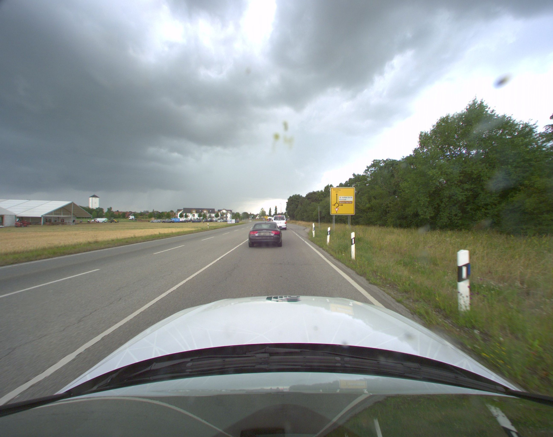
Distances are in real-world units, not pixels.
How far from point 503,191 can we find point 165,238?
2784cm

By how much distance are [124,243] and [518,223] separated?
24112 millimetres

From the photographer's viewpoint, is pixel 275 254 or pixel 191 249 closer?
pixel 275 254

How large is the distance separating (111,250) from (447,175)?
22.2 meters

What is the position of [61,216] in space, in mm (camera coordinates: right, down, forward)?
(-78527, -124, 74265)

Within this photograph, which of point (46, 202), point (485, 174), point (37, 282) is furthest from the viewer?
point (46, 202)

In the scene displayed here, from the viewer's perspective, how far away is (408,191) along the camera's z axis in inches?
634

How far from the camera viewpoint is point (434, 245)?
8.76 meters

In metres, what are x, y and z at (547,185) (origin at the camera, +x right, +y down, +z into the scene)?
(11.92, -1.39, 9.25)

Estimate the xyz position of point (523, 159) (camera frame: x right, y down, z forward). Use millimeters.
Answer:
(15399, -3613, 13099)

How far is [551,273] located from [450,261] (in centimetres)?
210

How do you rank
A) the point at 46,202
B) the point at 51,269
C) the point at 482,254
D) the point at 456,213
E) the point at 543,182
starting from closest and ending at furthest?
1. the point at 51,269
2. the point at 482,254
3. the point at 543,182
4. the point at 456,213
5. the point at 46,202

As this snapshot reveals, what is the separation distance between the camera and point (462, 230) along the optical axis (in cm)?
1445

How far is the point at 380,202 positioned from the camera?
82.6 feet

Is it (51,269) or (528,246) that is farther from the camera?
(528,246)

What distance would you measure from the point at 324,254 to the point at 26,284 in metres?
8.97

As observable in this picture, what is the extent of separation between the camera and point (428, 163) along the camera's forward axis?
15.2 meters

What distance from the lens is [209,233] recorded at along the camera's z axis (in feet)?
80.0

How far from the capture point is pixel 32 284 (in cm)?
518

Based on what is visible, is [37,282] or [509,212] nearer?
[37,282]

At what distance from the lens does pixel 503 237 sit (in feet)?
34.6

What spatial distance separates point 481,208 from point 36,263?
1002 inches

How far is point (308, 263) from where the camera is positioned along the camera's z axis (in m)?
7.12
